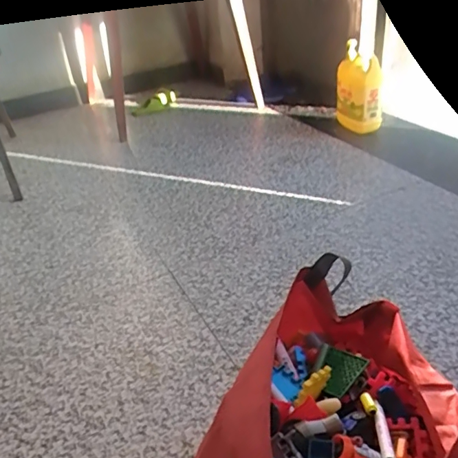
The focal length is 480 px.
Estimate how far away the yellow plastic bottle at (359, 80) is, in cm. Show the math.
Edges: (356, 40), (355, 132)
Physical size ≈ 32.7 cm
Apparent size = sqrt((356 - 355)^2 + (132 - 40)^2) = 92 px
Depth = focal length * physical size / apparent size = 480 * 32.7 / 92 = 170.6 cm
